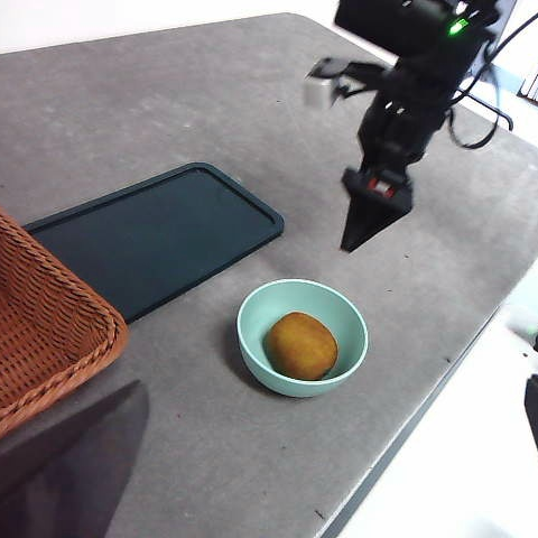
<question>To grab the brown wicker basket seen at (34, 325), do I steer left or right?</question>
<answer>Left</answer>
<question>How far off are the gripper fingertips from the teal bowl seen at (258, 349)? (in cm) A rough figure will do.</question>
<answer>Around 37 cm</answer>
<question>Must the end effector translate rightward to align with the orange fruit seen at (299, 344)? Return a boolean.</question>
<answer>False</answer>
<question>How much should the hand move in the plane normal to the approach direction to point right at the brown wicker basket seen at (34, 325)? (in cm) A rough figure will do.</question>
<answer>Left by 27 cm; down by 13 cm</answer>
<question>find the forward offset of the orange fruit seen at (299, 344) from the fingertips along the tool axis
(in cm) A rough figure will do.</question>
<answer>Around 30 cm</answer>
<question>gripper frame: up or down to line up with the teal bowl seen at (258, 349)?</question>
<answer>Down</answer>
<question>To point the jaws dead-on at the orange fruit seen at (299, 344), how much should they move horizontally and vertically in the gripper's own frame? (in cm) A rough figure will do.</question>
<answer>Left by 4 cm; down by 15 cm</answer>
